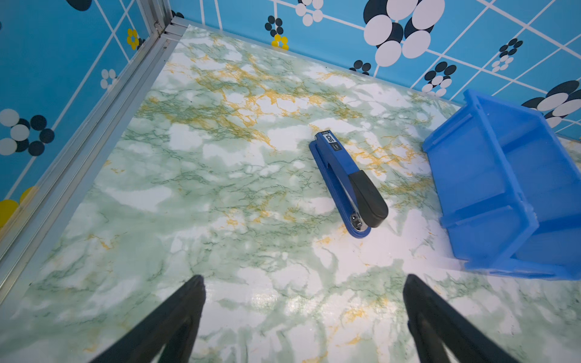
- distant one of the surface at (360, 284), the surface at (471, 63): the surface at (471, 63)
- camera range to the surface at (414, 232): 12 in
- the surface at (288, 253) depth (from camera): 10 in
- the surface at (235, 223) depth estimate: 10 in
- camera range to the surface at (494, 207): 10 in
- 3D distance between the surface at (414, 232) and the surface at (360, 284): 5 in
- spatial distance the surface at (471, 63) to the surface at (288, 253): 22 in
